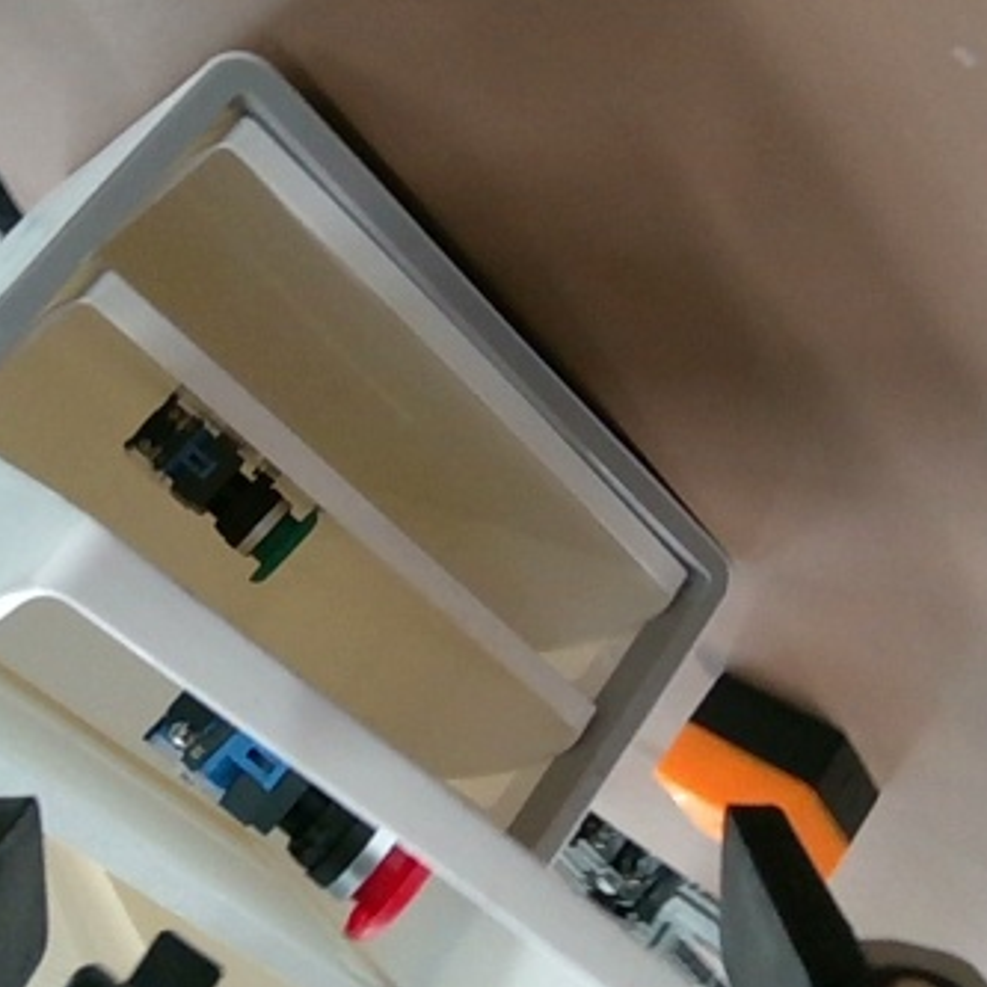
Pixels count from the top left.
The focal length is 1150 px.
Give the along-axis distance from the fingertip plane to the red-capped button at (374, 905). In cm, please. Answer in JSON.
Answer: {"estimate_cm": 11.9}
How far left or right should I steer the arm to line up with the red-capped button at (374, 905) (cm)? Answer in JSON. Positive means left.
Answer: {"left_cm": 1.0}
